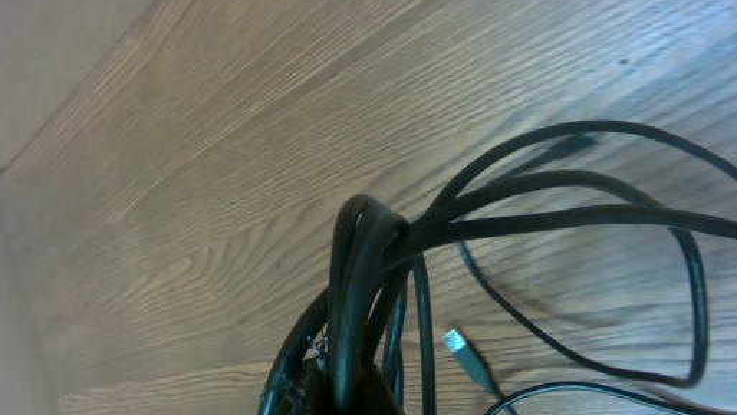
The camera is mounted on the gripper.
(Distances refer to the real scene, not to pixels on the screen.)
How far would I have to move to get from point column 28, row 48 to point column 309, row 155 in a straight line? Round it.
It comes to 34 centimeters.
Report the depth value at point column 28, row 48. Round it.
It's 47 centimeters away.
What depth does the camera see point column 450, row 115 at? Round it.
Looks like 31 centimeters.
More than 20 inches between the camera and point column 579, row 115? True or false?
false
